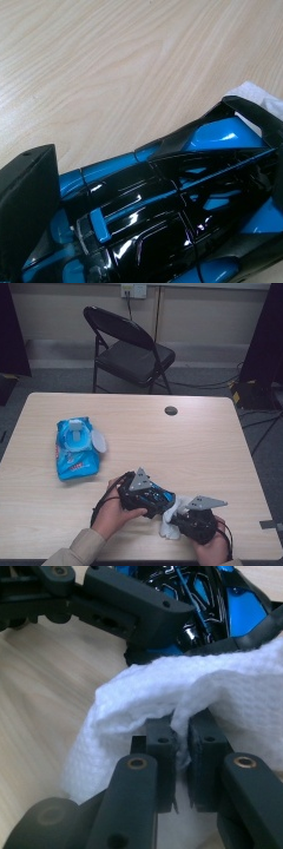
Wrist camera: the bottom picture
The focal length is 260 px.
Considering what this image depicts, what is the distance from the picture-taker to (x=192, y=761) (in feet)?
0.245

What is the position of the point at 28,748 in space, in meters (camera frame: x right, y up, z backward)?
(-0.058, -0.021, -0.134)

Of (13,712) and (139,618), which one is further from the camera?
(13,712)

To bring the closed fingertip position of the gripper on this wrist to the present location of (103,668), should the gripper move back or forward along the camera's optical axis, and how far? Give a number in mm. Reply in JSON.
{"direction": "forward", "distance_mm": 38}

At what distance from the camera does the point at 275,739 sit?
0.280 feet

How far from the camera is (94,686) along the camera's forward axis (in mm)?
144

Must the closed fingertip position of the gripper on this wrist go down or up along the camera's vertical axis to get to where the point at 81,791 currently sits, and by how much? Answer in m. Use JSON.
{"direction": "down", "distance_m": 0.025}

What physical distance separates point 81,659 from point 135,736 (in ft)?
0.304

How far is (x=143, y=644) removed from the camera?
0.099 m

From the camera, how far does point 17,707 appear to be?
15.2 cm

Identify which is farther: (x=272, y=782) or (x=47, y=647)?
(x=47, y=647)

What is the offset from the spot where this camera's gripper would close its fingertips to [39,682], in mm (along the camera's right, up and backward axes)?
(-75, 22, -46)

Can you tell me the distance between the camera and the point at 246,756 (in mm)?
65

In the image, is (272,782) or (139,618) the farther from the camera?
(139,618)

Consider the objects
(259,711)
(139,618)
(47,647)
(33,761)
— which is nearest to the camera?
(259,711)

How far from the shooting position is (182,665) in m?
0.081

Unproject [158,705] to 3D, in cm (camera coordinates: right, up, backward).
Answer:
(0.6, 0.1, -8.2)

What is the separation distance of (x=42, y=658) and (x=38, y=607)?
0.071m

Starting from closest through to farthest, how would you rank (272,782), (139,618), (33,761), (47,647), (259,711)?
(272,782) → (259,711) → (139,618) → (33,761) → (47,647)

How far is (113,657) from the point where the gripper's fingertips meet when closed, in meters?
0.062

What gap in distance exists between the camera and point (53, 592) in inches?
3.82

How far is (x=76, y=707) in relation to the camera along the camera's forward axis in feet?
0.458

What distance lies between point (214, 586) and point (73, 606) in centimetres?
6.4

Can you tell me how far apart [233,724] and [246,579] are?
7.3 centimetres

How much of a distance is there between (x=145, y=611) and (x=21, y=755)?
0.309ft

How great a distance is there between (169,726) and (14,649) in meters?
0.149

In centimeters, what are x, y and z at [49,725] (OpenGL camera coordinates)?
(-4.9, -1.0, -13.9)
